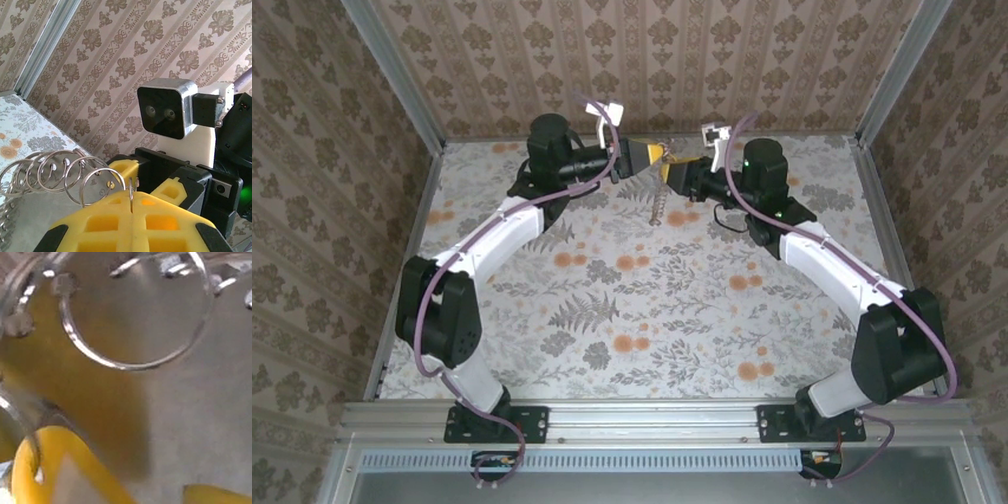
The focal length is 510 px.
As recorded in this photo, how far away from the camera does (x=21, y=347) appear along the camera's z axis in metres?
0.097

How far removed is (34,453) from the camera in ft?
0.241

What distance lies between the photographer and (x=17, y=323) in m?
0.096

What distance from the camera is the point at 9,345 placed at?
0.314 feet

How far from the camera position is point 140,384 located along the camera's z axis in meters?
0.113

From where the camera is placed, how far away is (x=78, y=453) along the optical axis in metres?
0.080

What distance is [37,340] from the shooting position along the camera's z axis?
9.9 cm
